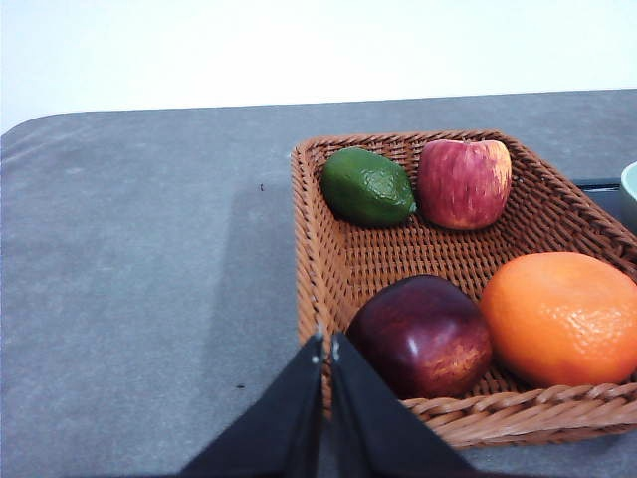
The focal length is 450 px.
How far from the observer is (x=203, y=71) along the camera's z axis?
26.31 inches

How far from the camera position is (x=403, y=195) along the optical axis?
0.348 m

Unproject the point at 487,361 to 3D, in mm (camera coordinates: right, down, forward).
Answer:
(71, 56, 207)

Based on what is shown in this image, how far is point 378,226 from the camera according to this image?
363 mm

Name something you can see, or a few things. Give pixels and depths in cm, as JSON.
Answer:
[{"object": "dark red apple", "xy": [422, 335], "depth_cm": 19.6}, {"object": "green avocado", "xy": [367, 186], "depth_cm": 34.6}]

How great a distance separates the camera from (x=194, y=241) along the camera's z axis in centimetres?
38.4

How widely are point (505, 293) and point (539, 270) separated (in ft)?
0.070

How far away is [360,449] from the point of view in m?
0.076

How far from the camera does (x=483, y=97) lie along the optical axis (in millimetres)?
728

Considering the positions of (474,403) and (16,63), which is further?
(16,63)

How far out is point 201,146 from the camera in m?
0.564

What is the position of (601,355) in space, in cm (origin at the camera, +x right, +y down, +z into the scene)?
(11.7, 5.1, 19.7)

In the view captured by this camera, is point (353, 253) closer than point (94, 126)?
Yes

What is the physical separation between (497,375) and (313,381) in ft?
0.585

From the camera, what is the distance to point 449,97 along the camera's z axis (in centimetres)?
73.0

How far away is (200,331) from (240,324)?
0.026m

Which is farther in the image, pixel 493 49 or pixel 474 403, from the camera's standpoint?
pixel 493 49

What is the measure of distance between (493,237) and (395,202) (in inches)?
3.36
